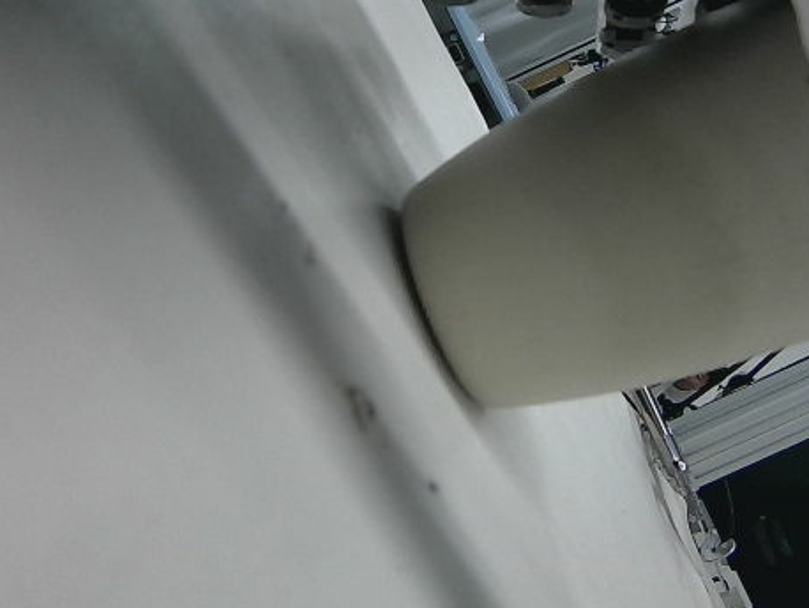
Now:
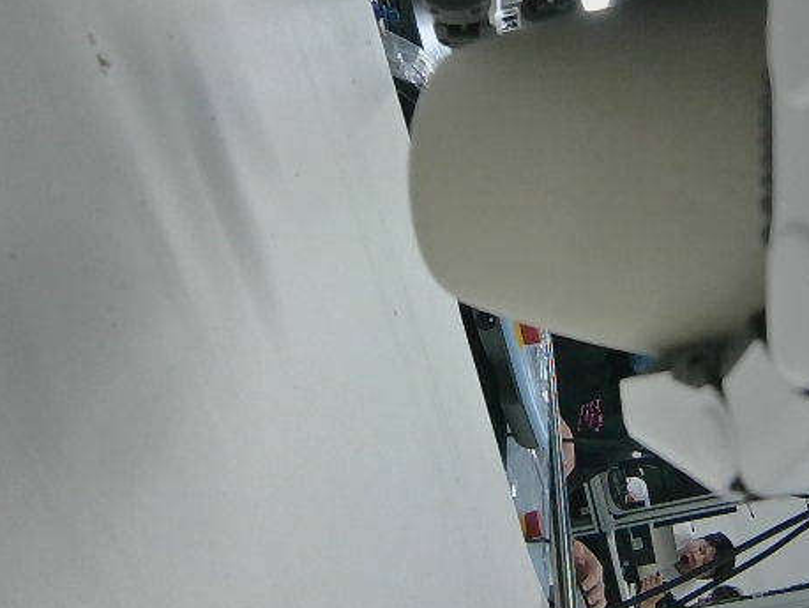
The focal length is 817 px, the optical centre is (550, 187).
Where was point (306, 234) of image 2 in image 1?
[407, 68]
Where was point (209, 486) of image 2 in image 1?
hidden
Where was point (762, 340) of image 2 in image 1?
on the gripper
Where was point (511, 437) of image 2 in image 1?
hidden
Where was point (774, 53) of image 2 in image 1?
moved
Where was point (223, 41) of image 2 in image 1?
out of view
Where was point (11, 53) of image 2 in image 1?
out of view
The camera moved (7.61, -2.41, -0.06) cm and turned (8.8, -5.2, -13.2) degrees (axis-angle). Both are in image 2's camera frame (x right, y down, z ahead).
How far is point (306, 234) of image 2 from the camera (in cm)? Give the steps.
Match in image 1: (407, 68)
Lens distortion: small
Without the rotation = (407, 68) rotated by (-8.8, 5.2, 13.2) degrees = (499, 174)
Disparity in x = 499 − 306 = 193 px
Pixels from centre = 499 − 550 = -51 px
Depth = (focal length × move right − pixels from centre × move ahead) ÷ disparity = (817 × 7.61 − (-51) × (-0.06)) ÷ 193 = (6217.37 − 3.06) ÷ 193 = 6214.31 ÷ 193 = 32.2 cm
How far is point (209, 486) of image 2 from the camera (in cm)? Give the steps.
Match in image 1: hidden, so can't triangulate
Estimated depth ≈ 21.7 cm
